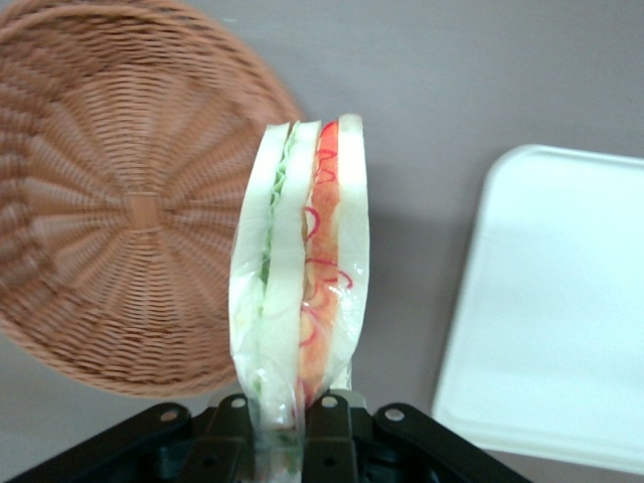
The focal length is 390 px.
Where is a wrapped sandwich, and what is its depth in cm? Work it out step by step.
Position in the image: (302, 272)
Edge pixels: (228, 298), (366, 298)
Span in pixels = 366 - 228 = 138 px
Physical span ~ 4.8 cm
Depth = focal length * physical span / span in pixels = 390 * 4.8 / 138 = 13.6 cm
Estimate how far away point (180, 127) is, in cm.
29.7
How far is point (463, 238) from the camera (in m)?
0.32
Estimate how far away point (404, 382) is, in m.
0.35
